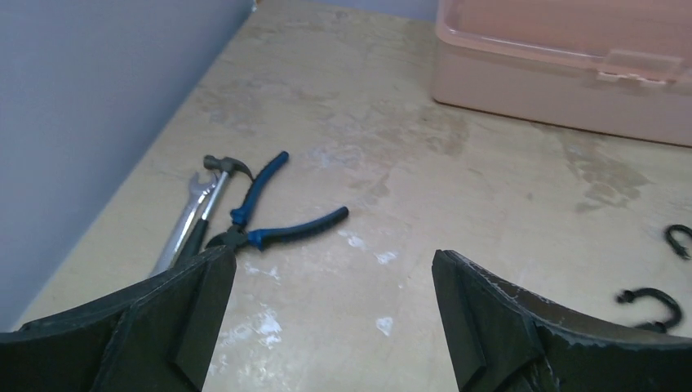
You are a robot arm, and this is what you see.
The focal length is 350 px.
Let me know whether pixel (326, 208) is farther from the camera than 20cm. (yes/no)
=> yes
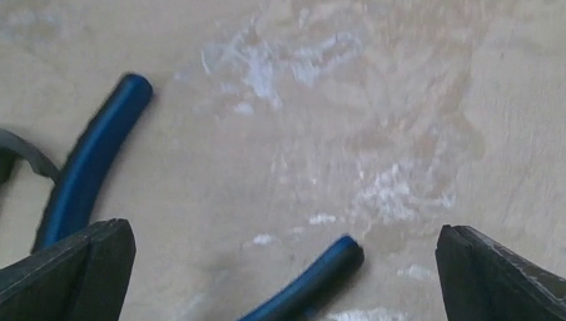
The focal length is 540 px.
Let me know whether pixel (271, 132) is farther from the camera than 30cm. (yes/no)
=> no
